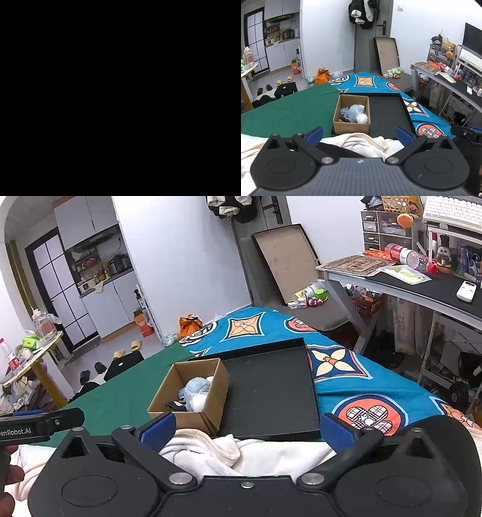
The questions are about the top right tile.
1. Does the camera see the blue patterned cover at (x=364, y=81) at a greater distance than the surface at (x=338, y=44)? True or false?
False
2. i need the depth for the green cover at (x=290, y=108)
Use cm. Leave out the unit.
63.4
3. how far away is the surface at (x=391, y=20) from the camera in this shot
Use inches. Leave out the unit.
42.9
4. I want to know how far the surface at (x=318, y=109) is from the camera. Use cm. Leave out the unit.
64.7
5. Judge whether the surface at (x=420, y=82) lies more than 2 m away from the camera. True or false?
False
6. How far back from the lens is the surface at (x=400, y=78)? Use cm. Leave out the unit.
109.9
